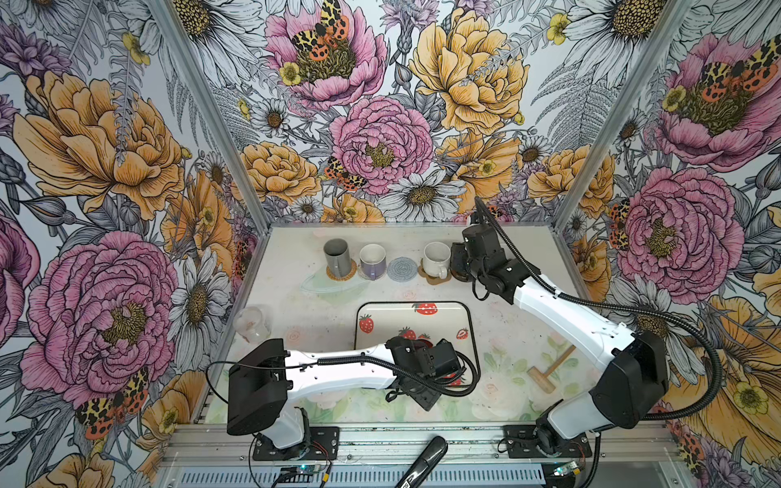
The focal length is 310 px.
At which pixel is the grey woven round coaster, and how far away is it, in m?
(402, 269), 1.102 m
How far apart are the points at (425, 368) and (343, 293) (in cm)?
52.5
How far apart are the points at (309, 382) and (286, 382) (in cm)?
3.3
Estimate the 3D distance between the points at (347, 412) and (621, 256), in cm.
91.6
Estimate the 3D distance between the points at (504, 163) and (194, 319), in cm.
108.1
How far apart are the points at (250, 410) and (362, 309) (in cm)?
57.3
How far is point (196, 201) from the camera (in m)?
0.869
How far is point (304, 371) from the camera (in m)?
0.448
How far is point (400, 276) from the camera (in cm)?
107.6
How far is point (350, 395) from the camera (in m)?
0.828
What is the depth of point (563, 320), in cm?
50.2
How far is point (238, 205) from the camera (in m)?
1.104
